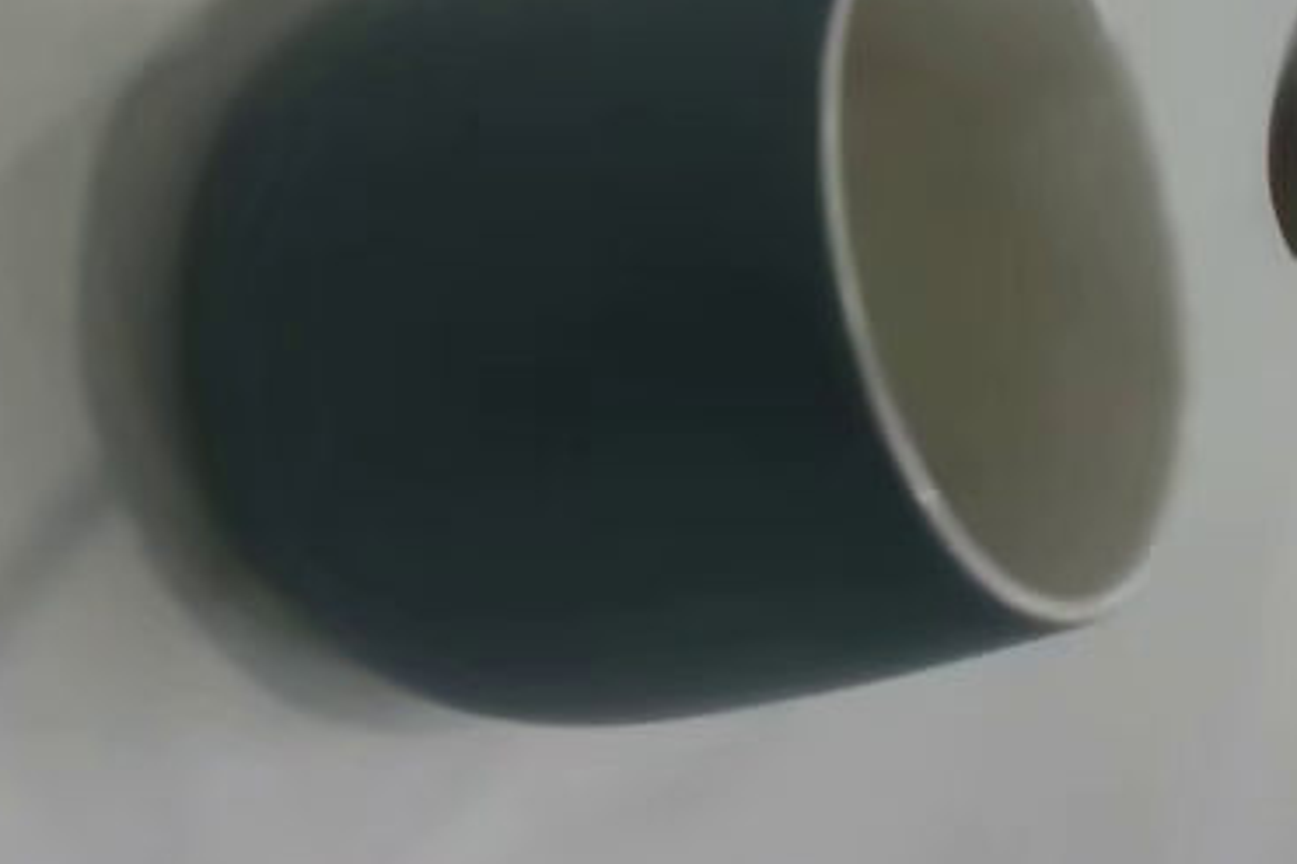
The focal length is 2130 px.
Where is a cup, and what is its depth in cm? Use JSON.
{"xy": [533, 372], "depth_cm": 20.2}
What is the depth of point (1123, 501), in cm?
24.0
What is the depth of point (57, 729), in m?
0.22
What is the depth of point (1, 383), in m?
0.22
